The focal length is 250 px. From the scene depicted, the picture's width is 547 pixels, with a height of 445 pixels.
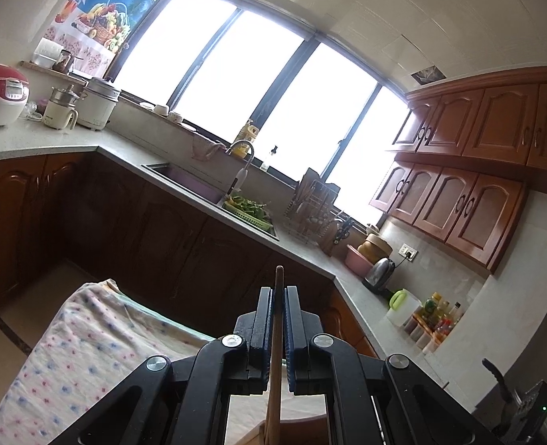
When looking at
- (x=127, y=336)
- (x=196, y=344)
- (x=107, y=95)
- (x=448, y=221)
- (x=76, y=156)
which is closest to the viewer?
(x=127, y=336)

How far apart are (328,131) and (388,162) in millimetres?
579

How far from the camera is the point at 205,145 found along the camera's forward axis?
155.0 centimetres

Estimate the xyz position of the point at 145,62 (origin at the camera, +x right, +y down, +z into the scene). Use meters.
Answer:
(-1.055, -1.331, 1.508)

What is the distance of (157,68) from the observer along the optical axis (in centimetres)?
154.3

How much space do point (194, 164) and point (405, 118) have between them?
1.624 m

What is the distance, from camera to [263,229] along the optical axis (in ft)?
4.242

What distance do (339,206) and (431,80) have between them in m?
1.277

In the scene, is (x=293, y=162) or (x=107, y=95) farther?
(x=293, y=162)

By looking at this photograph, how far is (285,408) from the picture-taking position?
368 millimetres

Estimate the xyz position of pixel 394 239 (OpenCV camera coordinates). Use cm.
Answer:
(95.5, 13.1, 177.4)

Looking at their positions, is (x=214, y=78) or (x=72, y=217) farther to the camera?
(x=214, y=78)

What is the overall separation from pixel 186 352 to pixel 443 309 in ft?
4.106

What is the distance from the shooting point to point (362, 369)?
0.194 feet

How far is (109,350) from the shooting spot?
28.3cm

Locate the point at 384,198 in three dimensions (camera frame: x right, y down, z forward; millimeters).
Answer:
(805, -178, 1668)

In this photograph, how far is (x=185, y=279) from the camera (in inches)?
47.83

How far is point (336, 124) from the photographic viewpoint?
180.8 centimetres

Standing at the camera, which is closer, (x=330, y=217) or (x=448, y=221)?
(x=448, y=221)

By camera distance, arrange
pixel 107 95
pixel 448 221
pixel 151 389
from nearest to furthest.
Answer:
pixel 151 389 → pixel 448 221 → pixel 107 95

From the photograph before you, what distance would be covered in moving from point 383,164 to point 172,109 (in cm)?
177.0

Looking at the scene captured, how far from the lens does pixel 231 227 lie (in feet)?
3.779

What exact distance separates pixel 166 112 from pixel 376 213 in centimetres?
186.2
